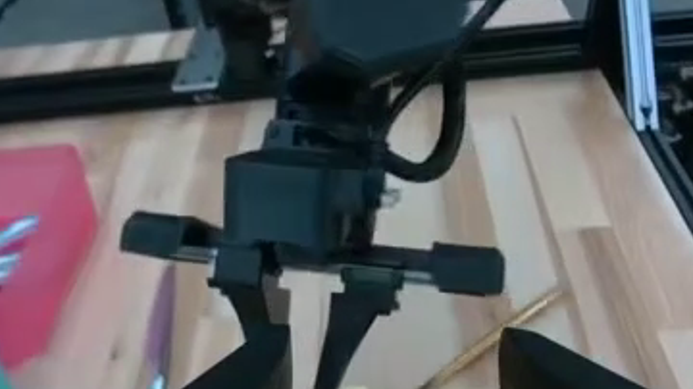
Input: Need the farther of the point at (333, 259) and the point at (24, 388) from the camera. Answer in a sentence.
Output: Of the point at (333, 259) and the point at (24, 388), the more distant from the viewpoint is the point at (24, 388).
Input: Give the depth of the point at (355, 247) relative to the camera. Answer in a sentence.
Output: Along the camera's viewing axis, the point at (355, 247) is 0.282 m out.
Input: What's the depth to the point at (262, 264)? Answer in a sentence.
Output: Measured from the camera, the point at (262, 264) is 0.272 m away.
Input: Is the camera more than 1 m away from the point at (235, 85)?
Output: no
Input: What distance is there between the point at (235, 85) and the point at (262, 264)? Reply in plain English.
Output: Straight-line distance, the point at (235, 85) to the point at (262, 264): 0.418 m.
Input: What is the Euclidean distance between the point at (333, 259) and the point at (328, 378)? Answer in a sentence.
Output: distance from the point at (333, 259) to the point at (328, 378) is roughly 0.057 m
Input: How far would I have to move to get from the point at (24, 388) to the point at (355, 247) in a straight line? Answer in a sentence.
Output: The real-world distance between the point at (24, 388) and the point at (355, 247) is approximately 0.278 m.
